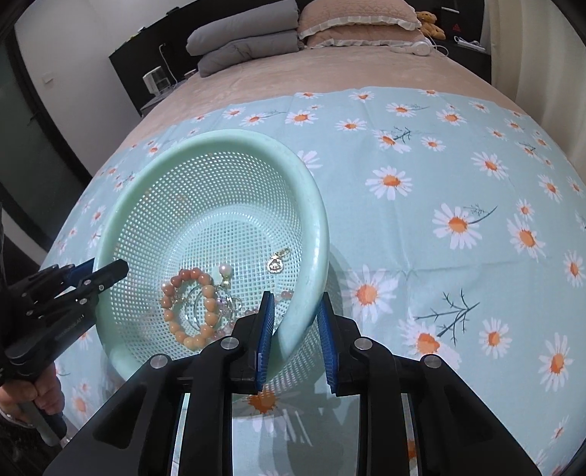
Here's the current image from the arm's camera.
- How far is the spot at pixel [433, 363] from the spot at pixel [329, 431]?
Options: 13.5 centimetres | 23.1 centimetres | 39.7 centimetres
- 13.5 centimetres
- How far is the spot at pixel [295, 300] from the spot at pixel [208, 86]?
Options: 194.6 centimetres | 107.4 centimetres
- 107.4 centimetres
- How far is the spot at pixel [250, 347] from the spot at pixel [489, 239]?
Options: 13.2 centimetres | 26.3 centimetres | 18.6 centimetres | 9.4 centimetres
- 26.3 centimetres
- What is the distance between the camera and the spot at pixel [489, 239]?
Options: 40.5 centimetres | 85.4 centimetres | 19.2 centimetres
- 19.2 centimetres
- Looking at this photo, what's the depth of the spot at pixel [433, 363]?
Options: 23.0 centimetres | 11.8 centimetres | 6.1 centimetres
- 6.1 centimetres
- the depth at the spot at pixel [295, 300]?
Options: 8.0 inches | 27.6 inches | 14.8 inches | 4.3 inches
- 4.3 inches
